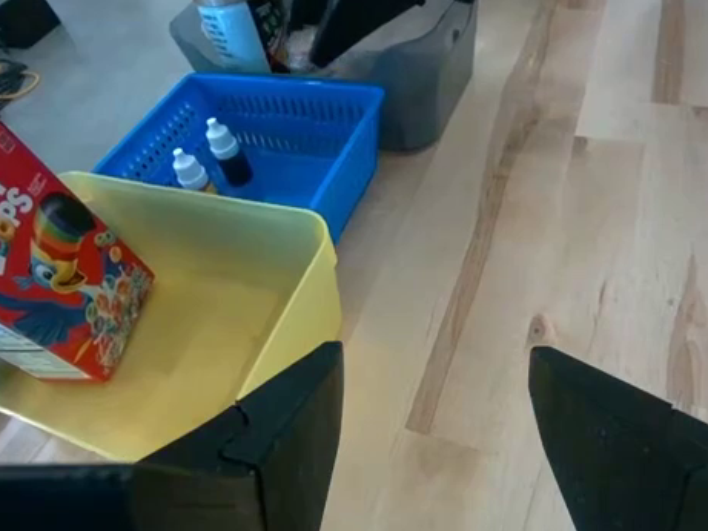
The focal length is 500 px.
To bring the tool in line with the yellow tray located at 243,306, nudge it left.
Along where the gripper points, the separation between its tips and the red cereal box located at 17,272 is 4 inches.
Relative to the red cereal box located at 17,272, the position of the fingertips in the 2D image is lower.
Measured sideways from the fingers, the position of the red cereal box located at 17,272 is 7 inches left.
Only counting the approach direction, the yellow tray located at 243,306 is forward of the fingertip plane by 7 inches.
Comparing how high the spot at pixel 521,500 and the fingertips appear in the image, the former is lower.
